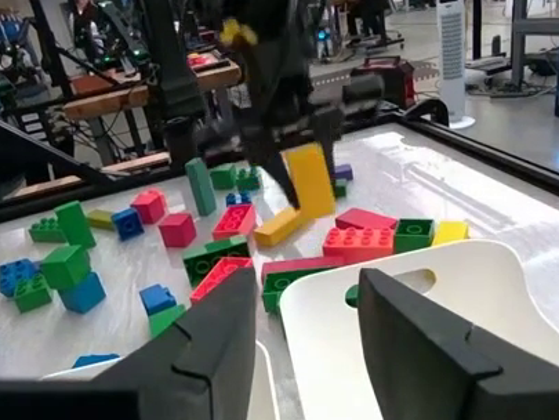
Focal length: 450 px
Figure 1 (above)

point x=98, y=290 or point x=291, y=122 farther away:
point x=98, y=290
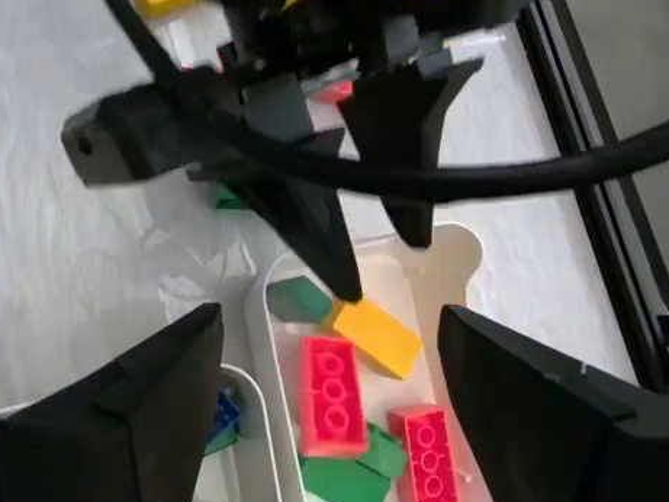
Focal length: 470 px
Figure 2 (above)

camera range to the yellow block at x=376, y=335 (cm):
30.7
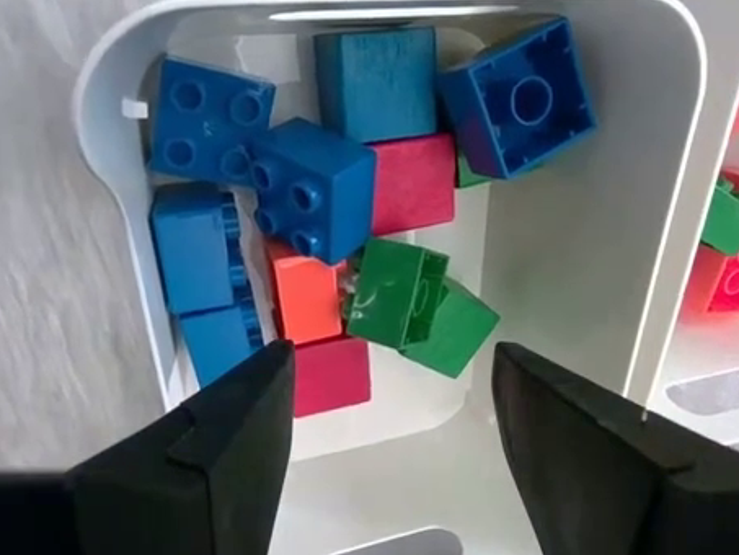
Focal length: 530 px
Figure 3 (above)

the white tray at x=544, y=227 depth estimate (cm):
18.9
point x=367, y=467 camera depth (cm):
23.9
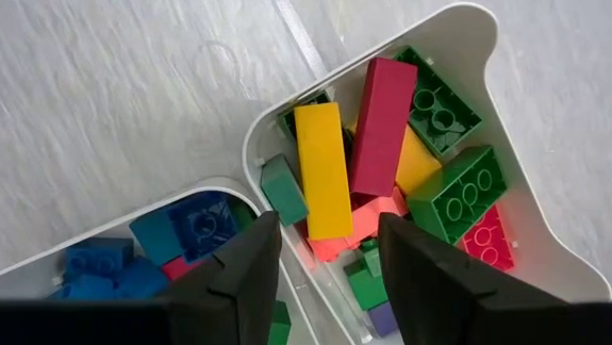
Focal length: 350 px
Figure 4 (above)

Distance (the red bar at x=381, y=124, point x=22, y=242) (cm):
23.8
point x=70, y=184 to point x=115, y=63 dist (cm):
8.3
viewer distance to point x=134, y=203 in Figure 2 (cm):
29.0
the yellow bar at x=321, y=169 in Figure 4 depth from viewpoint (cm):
19.5
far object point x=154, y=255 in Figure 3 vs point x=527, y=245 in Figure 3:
point x=527, y=245 in Figure 3
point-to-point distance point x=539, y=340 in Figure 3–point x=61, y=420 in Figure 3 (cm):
18.6
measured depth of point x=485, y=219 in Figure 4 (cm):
23.5
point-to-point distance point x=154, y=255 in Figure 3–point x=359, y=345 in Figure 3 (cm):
7.5
